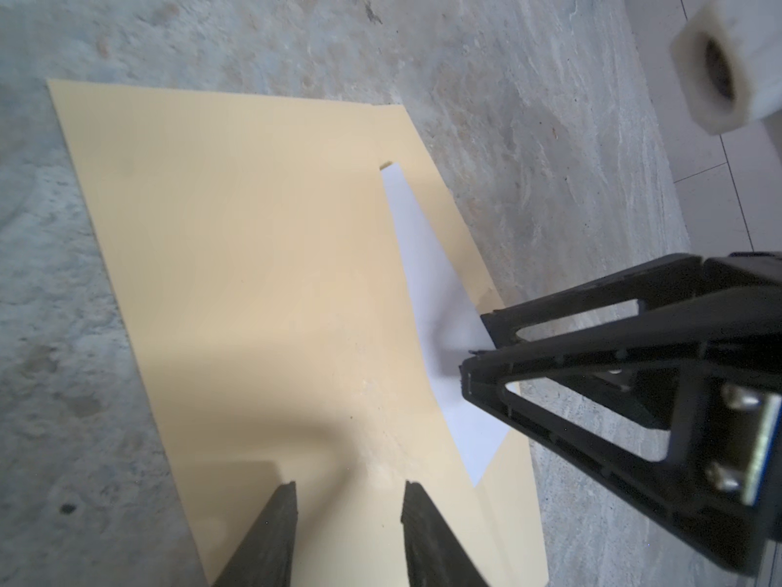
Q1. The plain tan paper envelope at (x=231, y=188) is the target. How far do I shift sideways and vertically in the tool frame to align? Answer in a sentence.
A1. Aligning the claw with the plain tan paper envelope at (x=231, y=188) in the tool frame takes 3.7cm left and 7.4cm up.

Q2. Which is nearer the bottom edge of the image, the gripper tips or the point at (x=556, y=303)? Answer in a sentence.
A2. The gripper tips are nearer the bottom of the image than the point at (x=556, y=303).

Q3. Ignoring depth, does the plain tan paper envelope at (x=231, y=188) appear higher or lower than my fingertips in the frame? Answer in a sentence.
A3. In the frame, the plain tan paper envelope at (x=231, y=188) appears higher than the fingertips.

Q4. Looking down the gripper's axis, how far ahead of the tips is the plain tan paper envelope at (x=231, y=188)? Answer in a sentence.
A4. Projected onto the approach axis, the distance from the fingertips to the plain tan paper envelope at (x=231, y=188) comes to 5.0cm.

